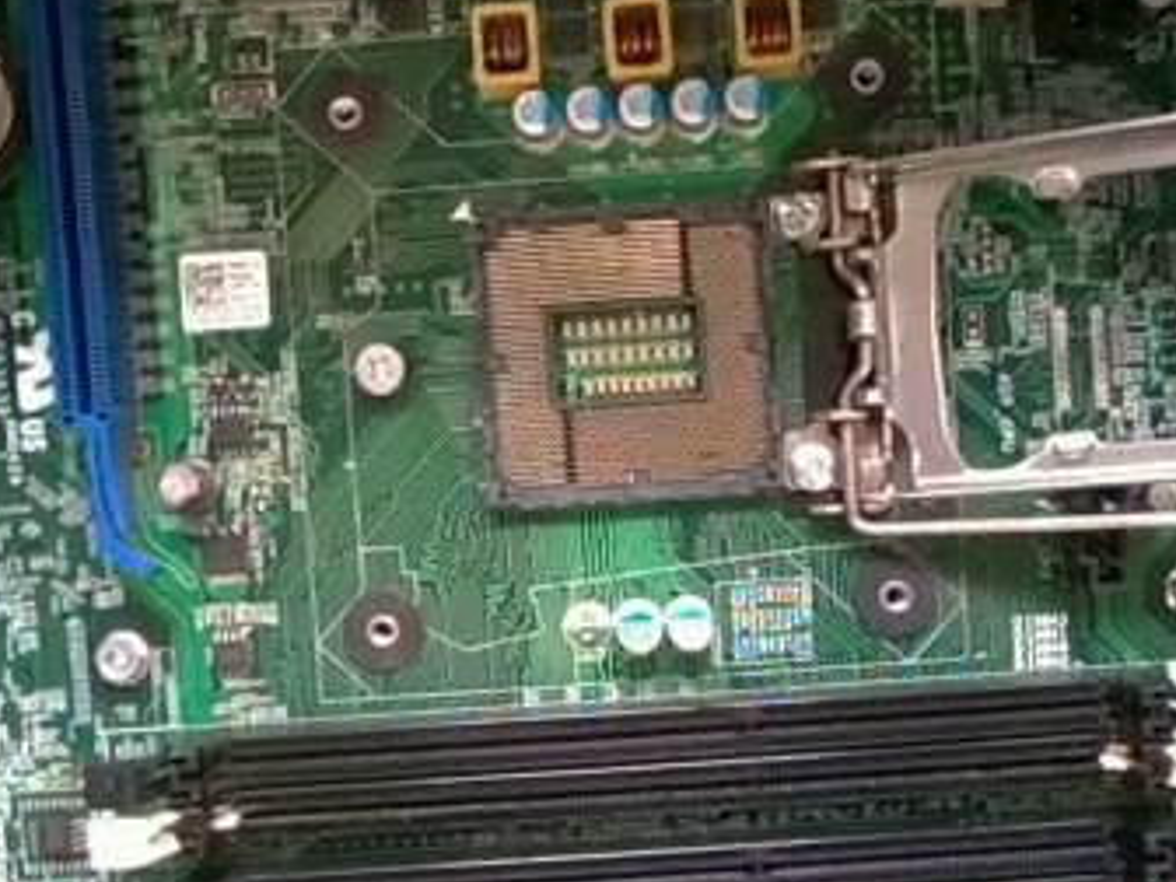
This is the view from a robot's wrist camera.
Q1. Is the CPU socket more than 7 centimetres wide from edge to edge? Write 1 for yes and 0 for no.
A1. 0

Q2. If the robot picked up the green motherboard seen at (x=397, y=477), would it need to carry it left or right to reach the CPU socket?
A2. right

